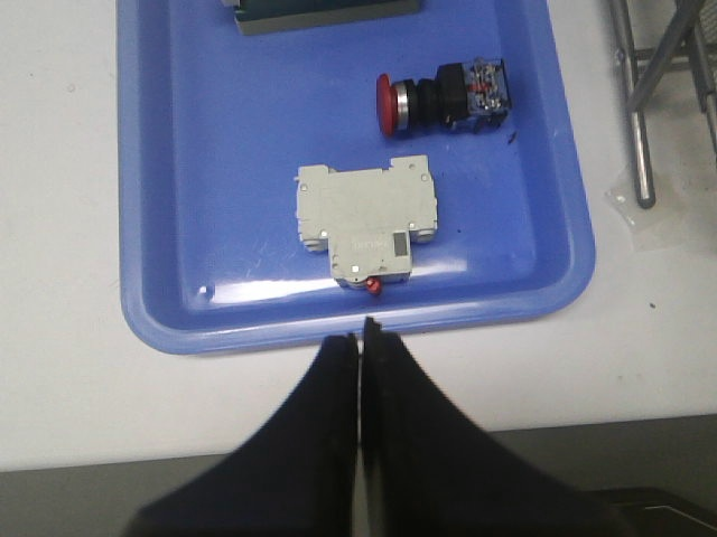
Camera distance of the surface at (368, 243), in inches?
11.8 inches.
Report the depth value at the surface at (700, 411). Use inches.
12.0 inches.
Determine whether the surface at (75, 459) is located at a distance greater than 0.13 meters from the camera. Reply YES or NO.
YES.
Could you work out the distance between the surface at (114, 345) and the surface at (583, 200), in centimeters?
28.5 centimeters.
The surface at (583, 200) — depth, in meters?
0.305 meters.
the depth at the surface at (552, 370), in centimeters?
31.3 centimeters.
